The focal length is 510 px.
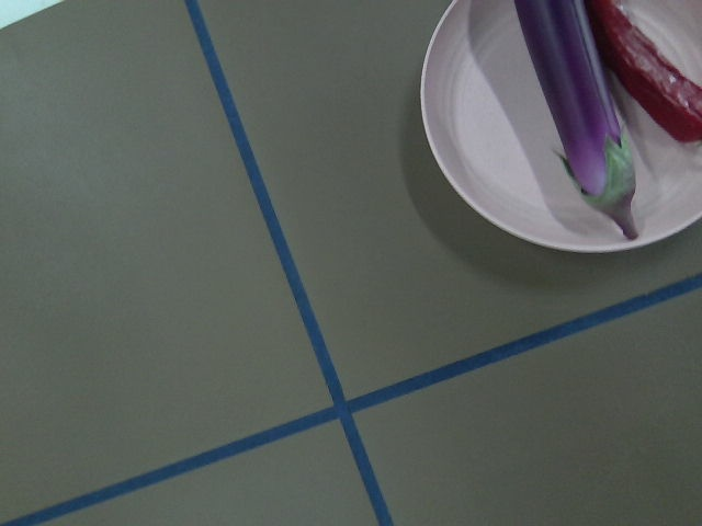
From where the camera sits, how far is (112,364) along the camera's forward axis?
1.312ft

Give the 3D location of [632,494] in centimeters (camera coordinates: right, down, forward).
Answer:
(19.6, 16.0, 35.5)

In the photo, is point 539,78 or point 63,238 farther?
point 63,238

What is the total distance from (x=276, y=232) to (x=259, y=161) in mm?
58

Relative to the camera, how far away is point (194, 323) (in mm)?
395

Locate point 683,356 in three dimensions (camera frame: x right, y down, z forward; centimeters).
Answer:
(23.4, 6.4, 35.8)

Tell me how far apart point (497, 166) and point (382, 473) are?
0.241 m

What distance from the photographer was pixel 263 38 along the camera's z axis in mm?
407

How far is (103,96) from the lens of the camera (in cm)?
41.8

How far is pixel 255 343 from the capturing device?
1.278 ft

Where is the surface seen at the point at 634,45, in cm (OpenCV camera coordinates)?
(19.6, -15.3, 35.2)

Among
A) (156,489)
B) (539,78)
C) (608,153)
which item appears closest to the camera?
(608,153)

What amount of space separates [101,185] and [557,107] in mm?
351

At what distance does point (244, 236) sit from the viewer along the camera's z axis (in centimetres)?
39.6

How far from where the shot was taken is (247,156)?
1.316ft

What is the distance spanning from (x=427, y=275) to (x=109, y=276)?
0.821 feet

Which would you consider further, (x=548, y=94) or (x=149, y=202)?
(x=149, y=202)

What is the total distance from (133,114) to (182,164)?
2.39 inches

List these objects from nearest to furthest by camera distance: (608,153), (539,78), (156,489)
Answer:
(608,153)
(539,78)
(156,489)

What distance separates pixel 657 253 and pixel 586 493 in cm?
17.8

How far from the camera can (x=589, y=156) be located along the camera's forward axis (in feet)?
1.106

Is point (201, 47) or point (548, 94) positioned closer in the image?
point (548, 94)

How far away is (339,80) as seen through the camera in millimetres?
398
